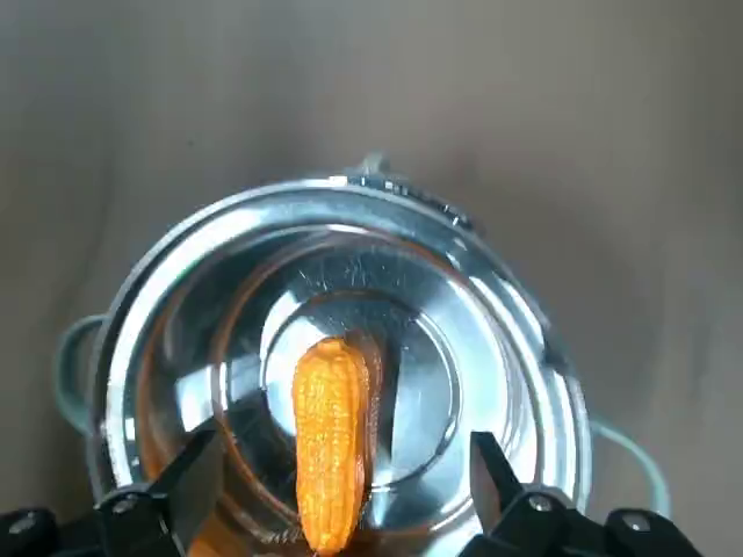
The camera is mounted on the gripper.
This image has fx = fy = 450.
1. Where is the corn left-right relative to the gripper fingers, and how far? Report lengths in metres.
0.015 metres left
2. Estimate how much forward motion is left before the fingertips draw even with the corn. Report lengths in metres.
0.094 metres
